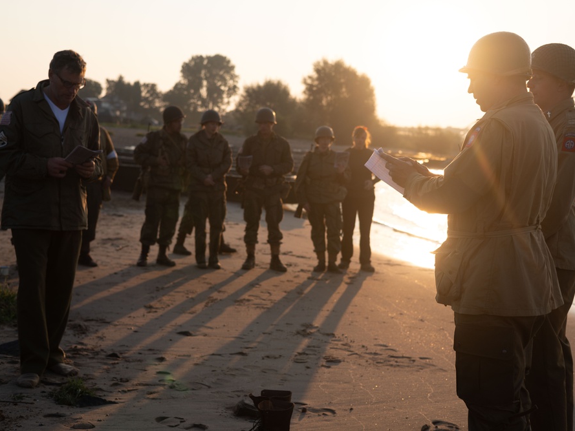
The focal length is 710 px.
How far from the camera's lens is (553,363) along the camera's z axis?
3.83m

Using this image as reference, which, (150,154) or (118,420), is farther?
(150,154)

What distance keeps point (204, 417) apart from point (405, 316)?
12.8 ft

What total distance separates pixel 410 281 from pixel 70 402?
21.6 ft

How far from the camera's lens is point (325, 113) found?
79.9 m

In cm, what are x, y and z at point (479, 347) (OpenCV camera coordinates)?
(87, 60, 319)

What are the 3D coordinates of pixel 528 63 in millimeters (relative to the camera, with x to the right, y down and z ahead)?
(1120, -710, 3272)

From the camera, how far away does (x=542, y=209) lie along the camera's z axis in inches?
133

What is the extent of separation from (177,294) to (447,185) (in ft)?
19.5

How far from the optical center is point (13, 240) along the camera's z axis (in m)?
5.23

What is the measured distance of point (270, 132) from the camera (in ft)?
35.3

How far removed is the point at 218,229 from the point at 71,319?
3.71 metres

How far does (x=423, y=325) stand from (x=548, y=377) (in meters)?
3.76

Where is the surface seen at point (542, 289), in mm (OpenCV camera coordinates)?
(1183, 344, 3253)

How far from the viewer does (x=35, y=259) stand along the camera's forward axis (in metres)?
5.17

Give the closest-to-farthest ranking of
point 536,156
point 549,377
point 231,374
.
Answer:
1. point 536,156
2. point 549,377
3. point 231,374

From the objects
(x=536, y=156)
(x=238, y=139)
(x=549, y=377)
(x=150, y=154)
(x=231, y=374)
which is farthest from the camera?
(x=238, y=139)

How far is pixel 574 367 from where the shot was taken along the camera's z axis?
6.10 m

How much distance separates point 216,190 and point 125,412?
20.2 ft

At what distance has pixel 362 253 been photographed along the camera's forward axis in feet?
36.6

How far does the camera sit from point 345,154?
35.2 feet

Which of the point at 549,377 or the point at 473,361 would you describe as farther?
the point at 549,377

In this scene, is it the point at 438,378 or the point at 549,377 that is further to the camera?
the point at 438,378
